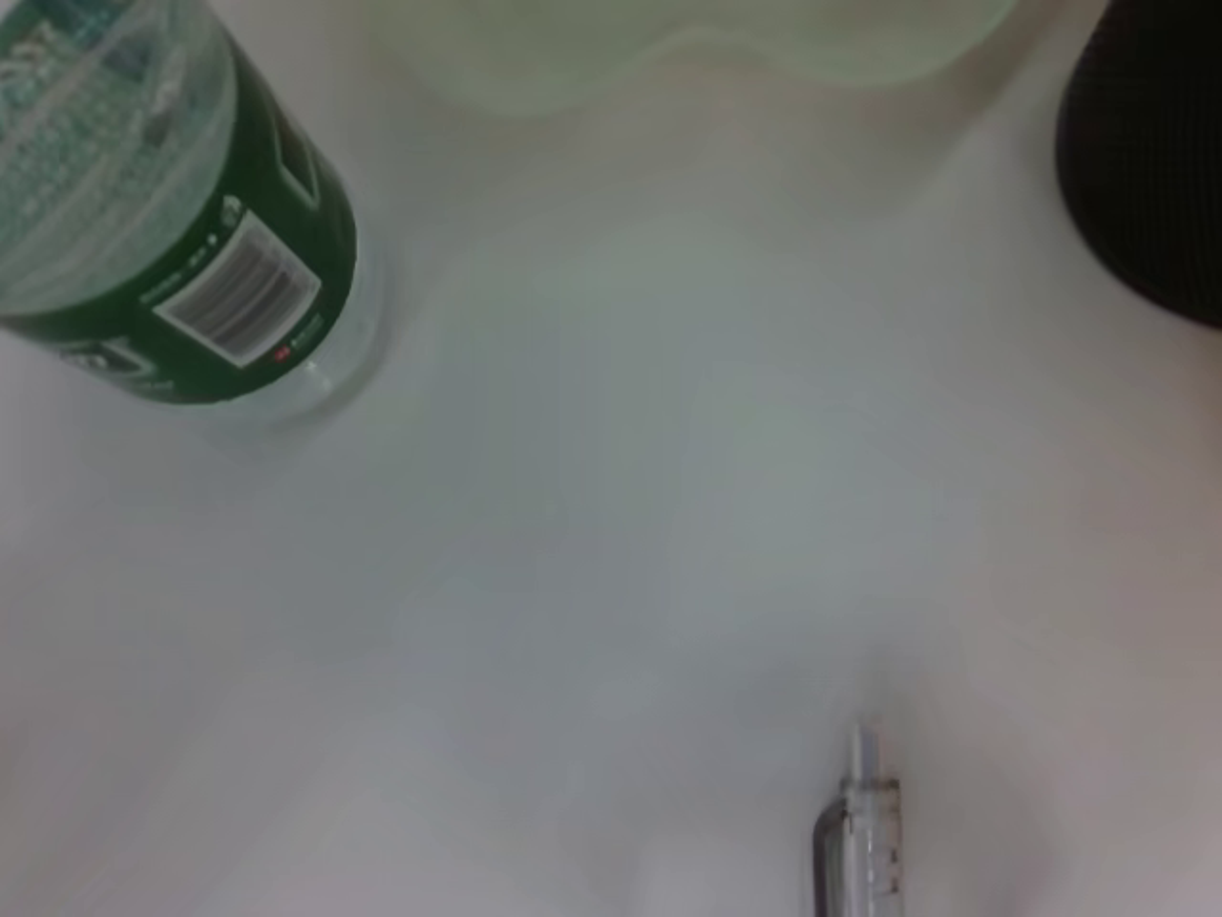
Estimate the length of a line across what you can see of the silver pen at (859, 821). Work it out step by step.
True size ~ 1.5 cm
Edges: (815, 822), (901, 821)
Apparent size = sqrt((901 - 815)**2 + (822 - 821)**2) = 86 px
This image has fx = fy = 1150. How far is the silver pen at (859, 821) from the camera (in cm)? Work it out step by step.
Distance = focal length * true size / apparent size = 1150 * 1.5 / 86 = 20.1 cm
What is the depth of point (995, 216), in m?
0.24
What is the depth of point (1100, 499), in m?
0.22
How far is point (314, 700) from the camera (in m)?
0.23
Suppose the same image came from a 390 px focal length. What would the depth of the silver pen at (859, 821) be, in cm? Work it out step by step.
Distance = focal length * true size / apparent size = 390 * 1.5 / 86 = 6.8 cm
